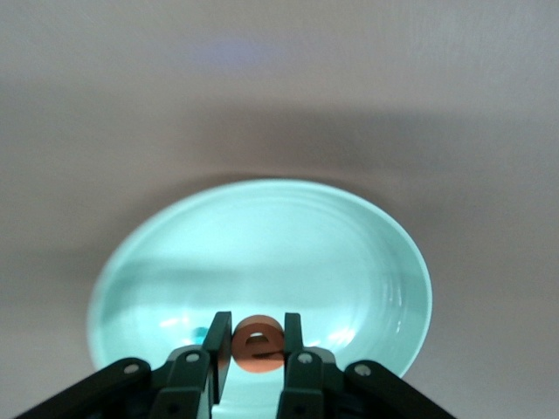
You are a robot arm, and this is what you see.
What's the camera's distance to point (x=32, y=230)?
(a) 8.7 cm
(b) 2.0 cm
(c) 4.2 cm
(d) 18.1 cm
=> d
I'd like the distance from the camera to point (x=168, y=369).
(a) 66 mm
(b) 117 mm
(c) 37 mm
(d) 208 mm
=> b
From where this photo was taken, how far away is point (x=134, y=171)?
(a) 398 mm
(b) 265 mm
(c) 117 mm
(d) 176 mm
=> d
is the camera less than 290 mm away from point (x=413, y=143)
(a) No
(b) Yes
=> b
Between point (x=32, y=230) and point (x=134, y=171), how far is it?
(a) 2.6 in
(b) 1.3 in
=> a
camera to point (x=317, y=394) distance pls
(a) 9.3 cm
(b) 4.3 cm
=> a
